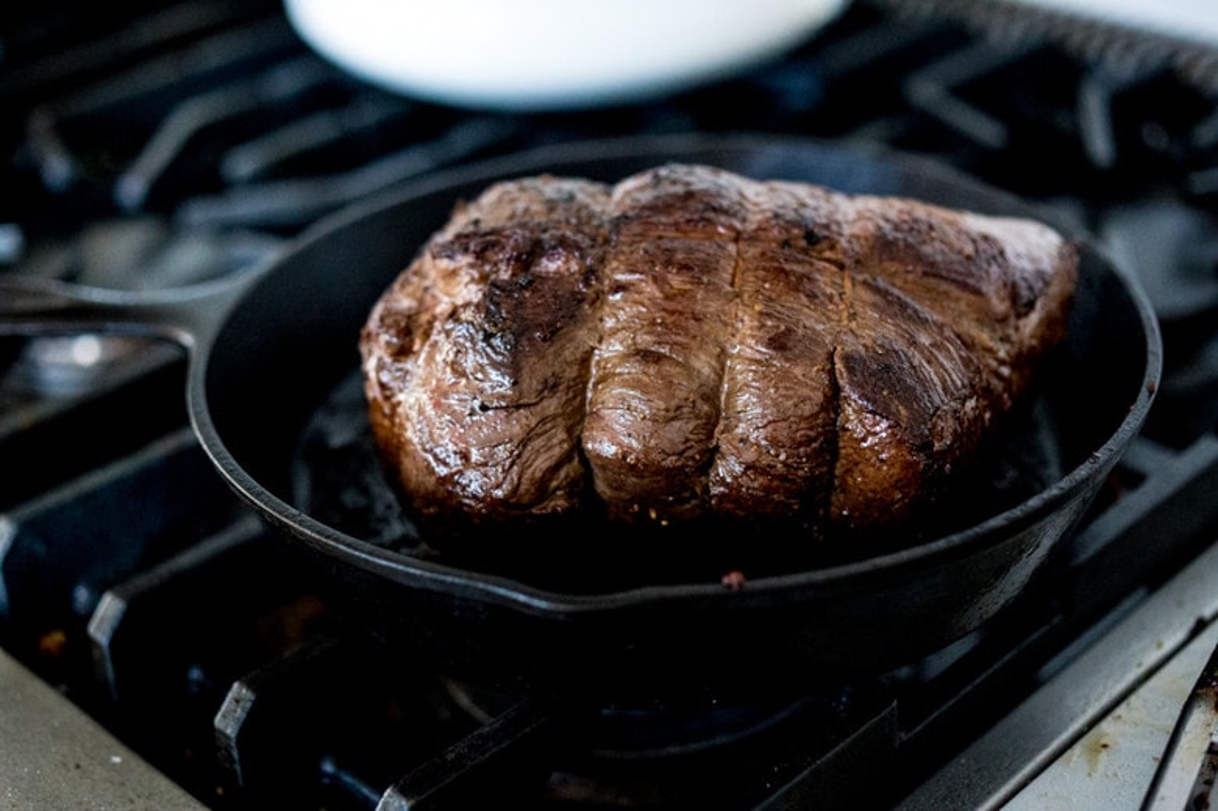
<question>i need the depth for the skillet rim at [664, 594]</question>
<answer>44.4 centimetres</answer>
